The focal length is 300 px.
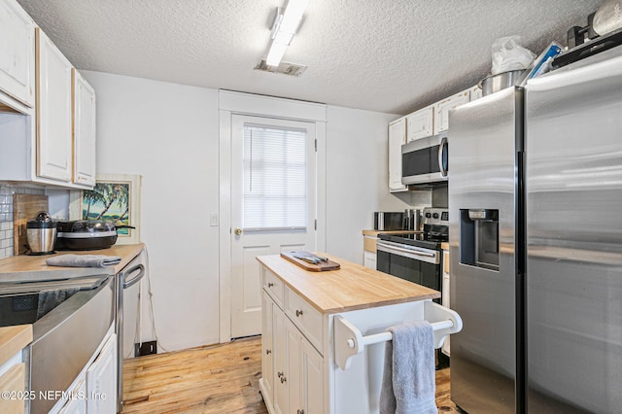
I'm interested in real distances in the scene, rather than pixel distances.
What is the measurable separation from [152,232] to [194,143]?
868 millimetres

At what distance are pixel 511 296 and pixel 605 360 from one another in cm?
40

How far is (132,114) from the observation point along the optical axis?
251 centimetres

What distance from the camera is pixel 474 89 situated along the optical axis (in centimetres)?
228

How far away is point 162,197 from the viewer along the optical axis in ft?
8.50

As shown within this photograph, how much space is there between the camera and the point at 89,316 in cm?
110

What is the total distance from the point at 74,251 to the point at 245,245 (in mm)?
1298

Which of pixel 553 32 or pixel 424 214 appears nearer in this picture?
pixel 553 32

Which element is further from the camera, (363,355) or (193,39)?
(193,39)

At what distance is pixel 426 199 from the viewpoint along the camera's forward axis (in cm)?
333

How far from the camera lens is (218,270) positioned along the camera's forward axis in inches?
109

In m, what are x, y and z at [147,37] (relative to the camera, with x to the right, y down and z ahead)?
(-1.05, -1.09, 1.91)

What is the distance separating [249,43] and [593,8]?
1.97 meters

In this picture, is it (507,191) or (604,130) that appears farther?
(507,191)

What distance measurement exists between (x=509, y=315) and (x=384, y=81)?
1979 mm

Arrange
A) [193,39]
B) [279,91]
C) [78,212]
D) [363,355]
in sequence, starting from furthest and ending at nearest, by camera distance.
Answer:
[279,91], [78,212], [193,39], [363,355]

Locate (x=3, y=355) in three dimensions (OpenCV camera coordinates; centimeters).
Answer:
(-65, 31, 62)

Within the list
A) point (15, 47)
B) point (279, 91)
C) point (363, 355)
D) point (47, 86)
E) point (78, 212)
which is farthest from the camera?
point (279, 91)

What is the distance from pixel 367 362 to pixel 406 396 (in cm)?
17

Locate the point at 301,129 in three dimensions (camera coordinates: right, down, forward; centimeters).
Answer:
(-10, -80, 309)

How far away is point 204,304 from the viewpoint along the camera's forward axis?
2713 millimetres

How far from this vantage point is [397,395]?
1.00 m

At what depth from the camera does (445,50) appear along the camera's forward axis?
2.04 m
